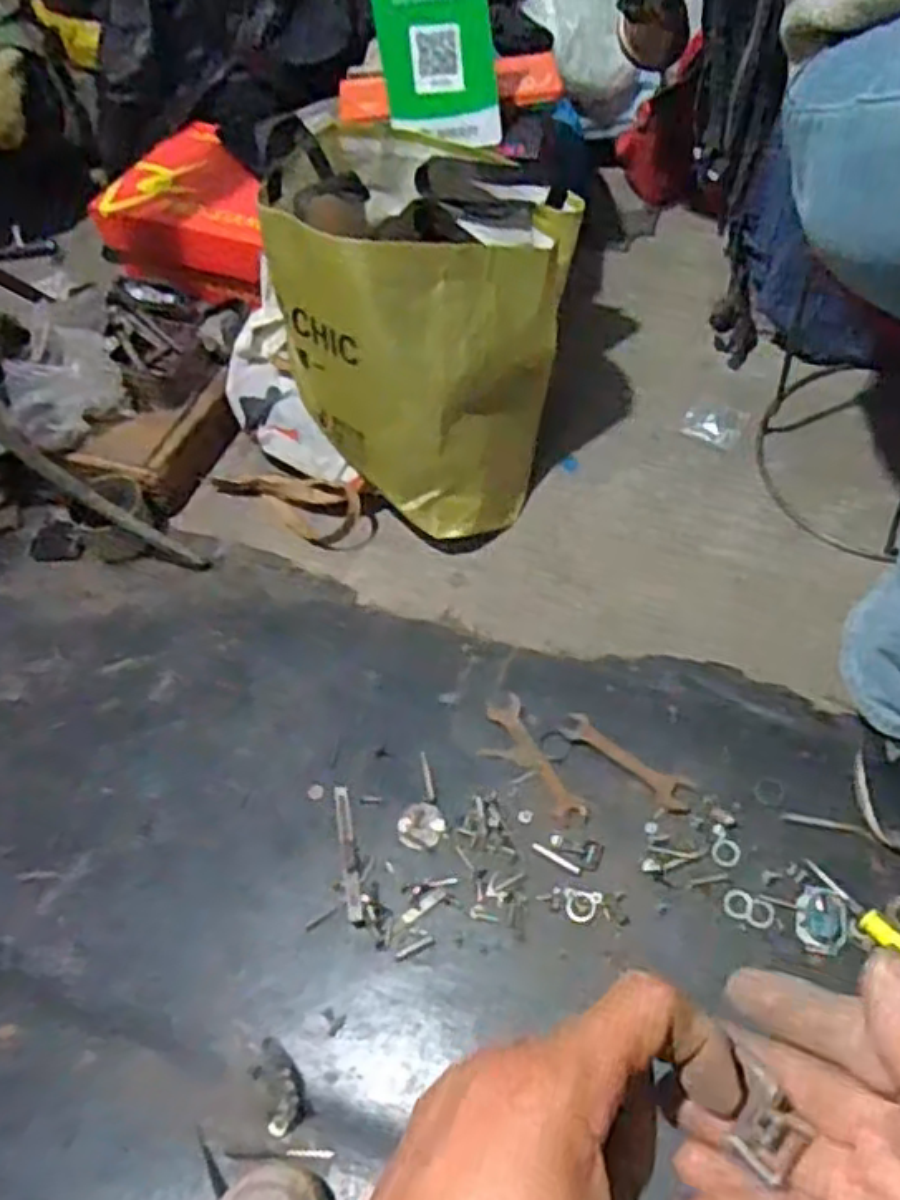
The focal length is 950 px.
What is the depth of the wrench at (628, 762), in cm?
81.0
